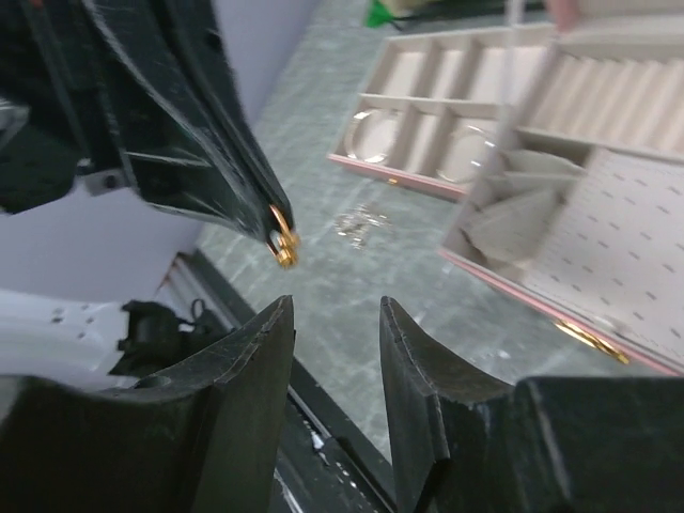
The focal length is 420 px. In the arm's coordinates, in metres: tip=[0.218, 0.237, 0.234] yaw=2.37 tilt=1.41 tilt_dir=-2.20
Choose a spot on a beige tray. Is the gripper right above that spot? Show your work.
Beige tray: at (438, 80)
Where the gripper would land: (557, 387)
Offset right in the picture ~ -0.049 m
Offset up in the picture ~ 0.334 m
Picture right, in the arm's axes = (cos(yaw), sin(yaw)) = (cos(2.37), sin(2.37)) = (-0.717, 0.697)
Picture up, in the arm's axes = (-sin(yaw), cos(yaw)) = (-0.697, -0.717)
Move = offset right * picture right + offset up * picture up = -0.049 * (-0.717, 0.697) + 0.334 * (-0.697, -0.717) = (-0.198, -0.274) m
New position = tip + move = (0.218, 0.237) + (-0.198, -0.274) = (0.020, -0.037) m
Length of the move = sqrt((-0.198)**2 + (-0.274)**2) = 0.338 m
Lined up (within 0.02 m)? 0.338 >= 0.02, so no
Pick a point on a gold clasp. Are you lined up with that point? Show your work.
Gold clasp: at (569, 328)
Where the gripper would land: (557, 387)
Offset right in the picture ~ 0.036 m
Offset up in the picture ~ 0.018 m
Picture right, in the arm's axes = (cos(yaw), sin(yaw)) = (cos(2.37), sin(2.37)) = (-0.717, 0.697)
Picture up, in the arm's axes = (-sin(yaw), cos(yaw)) = (-0.697, -0.717)
Move = offset right * picture right + offset up * picture up = 0.036 * (-0.717, 0.697) + 0.018 * (-0.697, -0.717) = (-0.038, 0.012) m
New position = tip + move = (0.218, 0.237) + (-0.038, 0.012) = (0.180, 0.249) m
Length of the move = sqrt((-0.038)**2 + 0.012**2) = 0.040 m
Lined up (within 0.02 m)? 0.040 >= 0.02, so no
